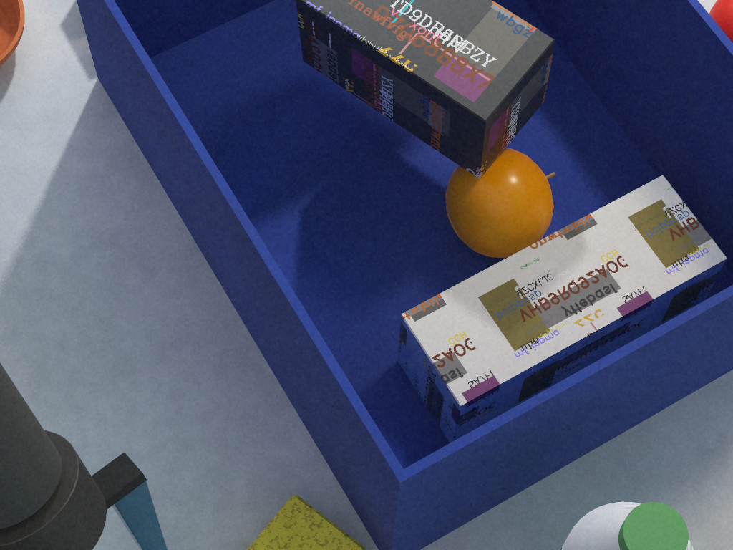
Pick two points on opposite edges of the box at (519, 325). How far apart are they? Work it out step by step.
Actual span ≈ 20.3 cm
Endpoints: (413, 385), (701, 224)
Span in pixels = √((701 − 413)² + (385 − 224)²) = 330 px
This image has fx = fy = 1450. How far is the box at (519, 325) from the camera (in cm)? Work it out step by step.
Distance from the camera = focal length × actual span ÷ span in pixels = 1450 × 20.3 ÷ 330 = 89.2 cm
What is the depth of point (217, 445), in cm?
90.5
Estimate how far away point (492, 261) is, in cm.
95.9
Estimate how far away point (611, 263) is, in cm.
88.0
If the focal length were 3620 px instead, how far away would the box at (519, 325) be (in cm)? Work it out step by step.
Distance from the camera = focal length × actual span ÷ span in pixels = 3620 × 20.3 ÷ 330 = 222.7 cm
